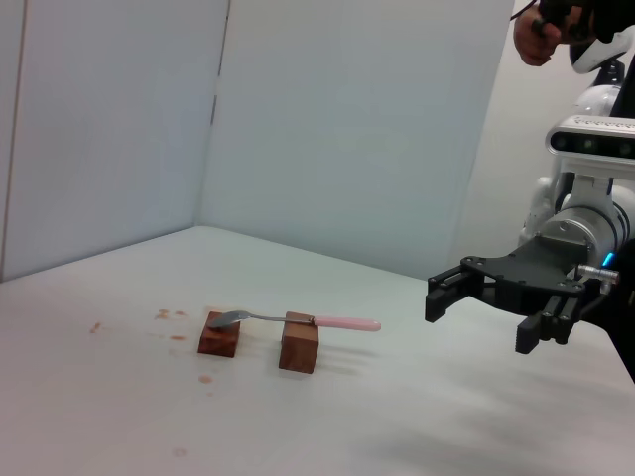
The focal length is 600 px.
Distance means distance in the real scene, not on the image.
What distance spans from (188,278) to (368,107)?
1.278 ft

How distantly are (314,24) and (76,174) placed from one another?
1.417ft

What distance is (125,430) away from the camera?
38.1cm

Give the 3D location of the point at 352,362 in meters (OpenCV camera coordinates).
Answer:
(0.038, 0.110, 0.546)

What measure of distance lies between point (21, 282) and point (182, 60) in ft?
1.240

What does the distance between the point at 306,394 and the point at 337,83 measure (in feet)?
1.838

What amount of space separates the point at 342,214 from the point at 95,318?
471mm

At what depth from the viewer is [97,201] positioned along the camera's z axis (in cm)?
69.9

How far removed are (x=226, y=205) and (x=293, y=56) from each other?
0.825 feet

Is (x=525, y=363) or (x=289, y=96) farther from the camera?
(x=289, y=96)

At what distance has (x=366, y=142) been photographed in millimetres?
906

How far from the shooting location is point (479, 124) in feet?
2.868

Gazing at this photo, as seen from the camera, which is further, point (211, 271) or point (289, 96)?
point (289, 96)

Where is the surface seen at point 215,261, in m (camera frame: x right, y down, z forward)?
(-0.123, 0.027, 0.780)

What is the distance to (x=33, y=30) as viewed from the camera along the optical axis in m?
0.549

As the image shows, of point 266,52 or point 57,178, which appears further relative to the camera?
point 266,52

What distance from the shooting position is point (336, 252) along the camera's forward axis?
938 mm

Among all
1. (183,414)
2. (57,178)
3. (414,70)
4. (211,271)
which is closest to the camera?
(183,414)

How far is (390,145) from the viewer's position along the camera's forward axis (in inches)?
35.43

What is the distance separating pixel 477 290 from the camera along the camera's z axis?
41.7cm

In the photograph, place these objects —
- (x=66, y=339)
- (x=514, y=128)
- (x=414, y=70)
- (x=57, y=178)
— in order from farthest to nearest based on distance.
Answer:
(x=514, y=128) > (x=414, y=70) > (x=57, y=178) > (x=66, y=339)

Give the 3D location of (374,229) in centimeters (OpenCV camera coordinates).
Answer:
(9.7, -1.7, 92.2)

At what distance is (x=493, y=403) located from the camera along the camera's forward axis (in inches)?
20.34
